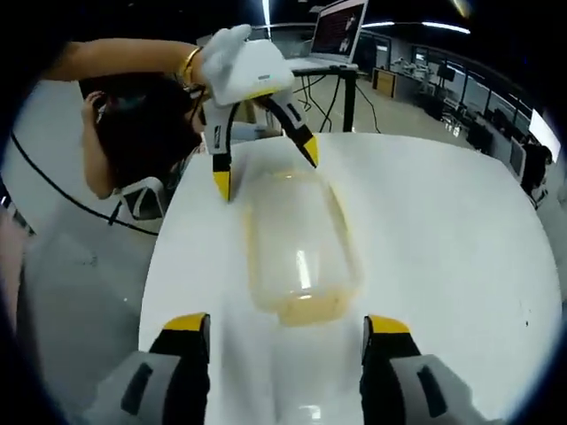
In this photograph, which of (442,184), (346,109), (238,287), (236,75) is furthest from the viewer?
(346,109)

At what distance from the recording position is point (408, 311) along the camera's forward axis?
141 millimetres

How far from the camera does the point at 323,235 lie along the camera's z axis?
205 millimetres

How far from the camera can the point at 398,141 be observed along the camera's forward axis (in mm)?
336

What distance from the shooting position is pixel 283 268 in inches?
7.29

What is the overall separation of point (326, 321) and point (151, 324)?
0.189 metres

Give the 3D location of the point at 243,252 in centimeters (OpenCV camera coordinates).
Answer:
(-4.5, 2.9, 20.1)

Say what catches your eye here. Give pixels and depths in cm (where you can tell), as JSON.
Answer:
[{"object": "container", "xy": [297, 252], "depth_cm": 19.5}, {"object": "laptop", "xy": [340, 31]}, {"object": "person", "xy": [133, 114]}]

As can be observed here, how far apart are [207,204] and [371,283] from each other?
9.18 inches

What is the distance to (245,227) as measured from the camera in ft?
0.729

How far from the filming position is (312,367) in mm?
125

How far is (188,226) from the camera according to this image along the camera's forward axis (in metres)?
0.232

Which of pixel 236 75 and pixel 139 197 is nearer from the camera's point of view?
pixel 236 75

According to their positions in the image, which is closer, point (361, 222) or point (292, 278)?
point (292, 278)

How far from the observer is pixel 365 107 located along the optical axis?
2.309 meters

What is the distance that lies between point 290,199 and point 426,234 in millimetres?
190

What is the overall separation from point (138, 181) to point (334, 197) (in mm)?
720

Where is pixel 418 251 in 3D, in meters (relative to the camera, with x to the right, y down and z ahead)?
(0.160, 0.030, 0.179)
